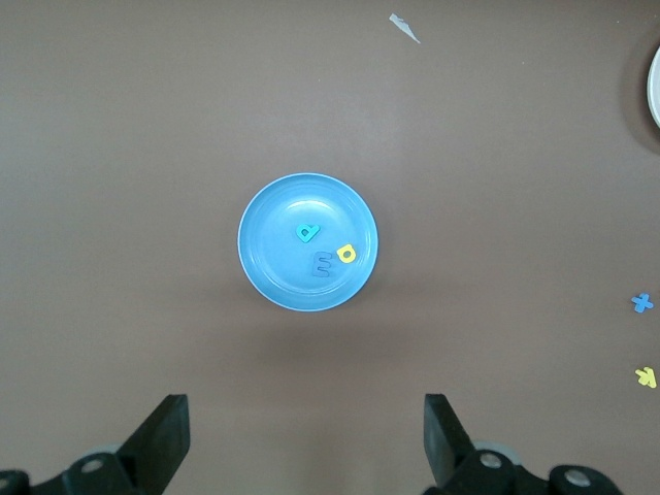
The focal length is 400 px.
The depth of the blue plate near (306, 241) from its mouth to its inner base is 2 cm.
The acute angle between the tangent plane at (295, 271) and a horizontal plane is 3°.
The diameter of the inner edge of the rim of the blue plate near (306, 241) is 19 cm.
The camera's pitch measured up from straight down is 8°.
